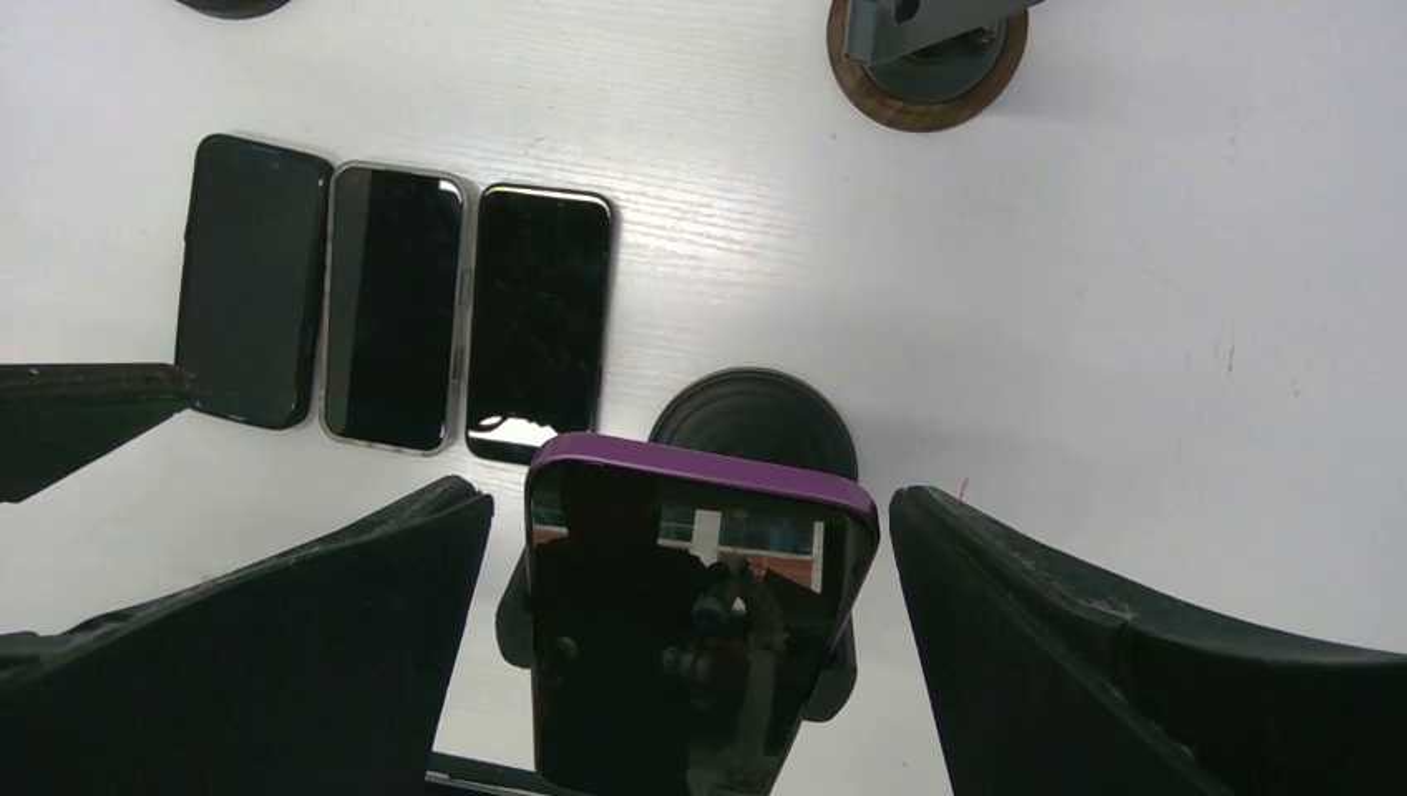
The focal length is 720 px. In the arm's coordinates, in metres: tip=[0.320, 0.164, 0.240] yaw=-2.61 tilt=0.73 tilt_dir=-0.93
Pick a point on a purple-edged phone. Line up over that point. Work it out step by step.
Purple-edged phone: pixel (701, 551)
Where the gripper would land: (686, 482)
Offset right in the image ≈ 0.004 m
Offset up in the image ≈ -0.014 m
Image right, in the arm's axes = (cos(yaw), sin(yaw)) = (cos(-2.61), sin(-2.61)) = (-0.862, -0.507)
Image up, in the arm's axes = (-sin(yaw), cos(yaw)) = (0.507, -0.862)
Move = offset right × image right + offset up × image up = 0.004 × (-0.862, -0.507) + (-0.014) × (0.507, -0.862) = (-0.011, 0.010) m
Goal = tip + move = (0.320, 0.164) + (-0.011, 0.010) = (0.309, 0.174) m
Length of the move = √((-0.011)² + 0.010²) = 0.015 m
Already lined up (within 0.02 m)? 0.015 < 0.02, so yes
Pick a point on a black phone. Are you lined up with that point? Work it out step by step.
Black phone: pixel (394, 357)
Where the gripper would land: (686, 482)
Offset right in the image ≈ -0.181 m
Offset up in the image ≈ 0.000 m
Image right, in the arm's axes = (cos(yaw), sin(yaw)) = (cos(-2.61), sin(-2.61)) = (-0.862, -0.507)
Image up, in the arm's axes = (-sin(yaw), cos(yaw)) = (0.507, -0.862)
Move = offset right × image right + offset up × image up = -0.181 × (-0.862, -0.507) + 0.000 × (0.507, -0.862) = (0.156, 0.092) m
Goal = tip + move = (0.320, 0.164) + (0.156, 0.092) = (0.476, 0.256) m
Length of the move = √(0.156² + 0.092²) = 0.181 m
Lined up (within 0.02 m)? 0.181 ≥ 0.02, so no
